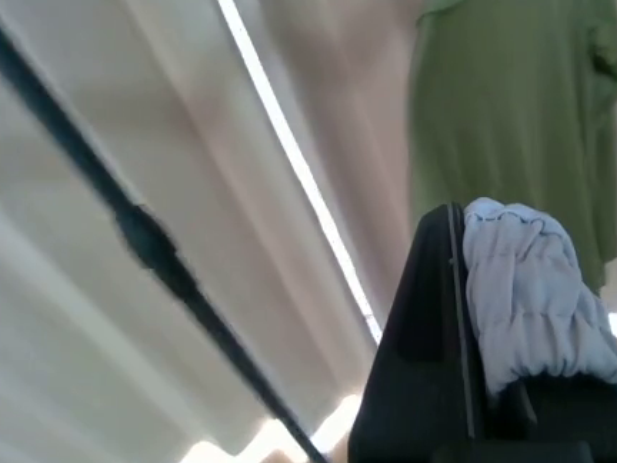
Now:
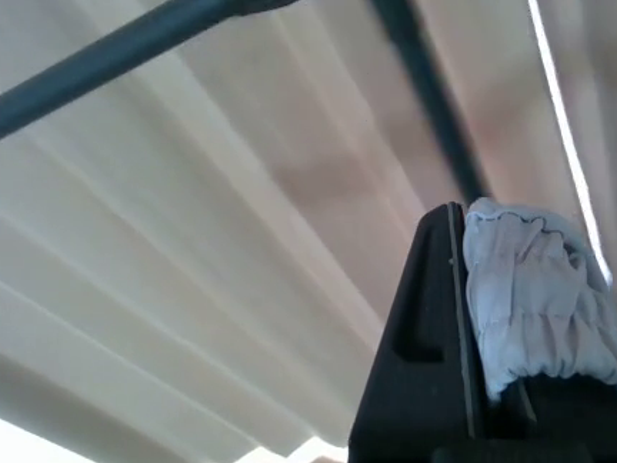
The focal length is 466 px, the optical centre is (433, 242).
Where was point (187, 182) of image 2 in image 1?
out of view
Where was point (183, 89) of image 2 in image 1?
out of view
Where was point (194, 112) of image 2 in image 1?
out of view
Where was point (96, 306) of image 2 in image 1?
out of view
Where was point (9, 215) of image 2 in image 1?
out of view
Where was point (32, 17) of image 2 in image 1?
out of view
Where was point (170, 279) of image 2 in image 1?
out of view
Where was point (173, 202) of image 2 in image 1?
out of view
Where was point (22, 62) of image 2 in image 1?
out of view
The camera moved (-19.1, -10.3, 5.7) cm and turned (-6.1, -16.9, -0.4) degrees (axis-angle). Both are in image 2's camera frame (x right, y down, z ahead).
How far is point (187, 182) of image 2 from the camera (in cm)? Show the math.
In image 1: out of view, so can't triangulate
Estimated depth ≈ 59.5 cm
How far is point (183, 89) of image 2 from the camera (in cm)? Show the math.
In image 1: out of view, so can't triangulate
Estimated depth ≈ 50.8 cm
